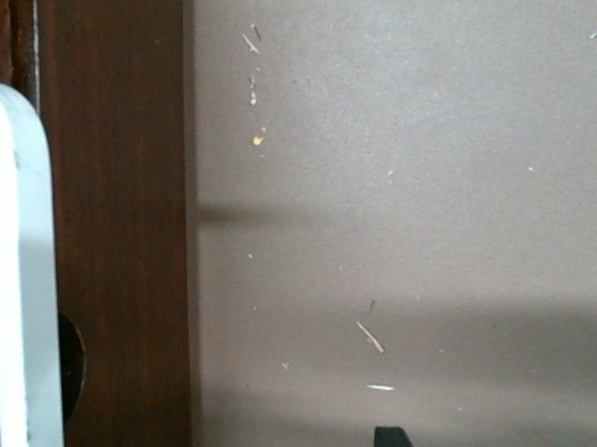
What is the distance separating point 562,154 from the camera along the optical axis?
0.23m

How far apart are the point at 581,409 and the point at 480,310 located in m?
0.05

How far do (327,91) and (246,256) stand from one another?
3.28 inches

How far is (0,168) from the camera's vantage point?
0.367 ft

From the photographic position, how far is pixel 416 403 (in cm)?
25.1

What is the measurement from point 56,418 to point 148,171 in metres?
0.12

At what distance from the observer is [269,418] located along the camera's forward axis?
0.879ft

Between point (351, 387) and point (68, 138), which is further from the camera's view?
point (351, 387)

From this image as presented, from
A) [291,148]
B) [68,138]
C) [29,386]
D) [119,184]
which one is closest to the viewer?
[29,386]

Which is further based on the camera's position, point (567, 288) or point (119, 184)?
point (567, 288)

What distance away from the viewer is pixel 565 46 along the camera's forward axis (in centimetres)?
22.8

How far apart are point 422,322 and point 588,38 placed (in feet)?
0.42

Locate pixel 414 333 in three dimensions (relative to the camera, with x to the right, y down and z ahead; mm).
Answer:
(49, 48, 249)

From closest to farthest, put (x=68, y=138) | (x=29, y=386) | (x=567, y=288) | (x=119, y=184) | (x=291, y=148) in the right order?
1. (x=29, y=386)
2. (x=68, y=138)
3. (x=119, y=184)
4. (x=567, y=288)
5. (x=291, y=148)

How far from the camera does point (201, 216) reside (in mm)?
269

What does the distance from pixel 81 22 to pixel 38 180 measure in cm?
8.2

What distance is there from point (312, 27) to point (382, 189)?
0.255ft

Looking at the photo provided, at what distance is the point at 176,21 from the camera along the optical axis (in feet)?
0.81

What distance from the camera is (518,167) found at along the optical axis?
23.5 cm

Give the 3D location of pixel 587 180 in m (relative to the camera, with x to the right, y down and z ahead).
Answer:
(0.111, -0.017, 0.230)

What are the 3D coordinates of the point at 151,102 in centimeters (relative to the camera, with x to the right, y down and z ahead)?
(-6.0, -4.9, 22.6)

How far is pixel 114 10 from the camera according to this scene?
197 millimetres

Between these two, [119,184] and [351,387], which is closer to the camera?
[119,184]
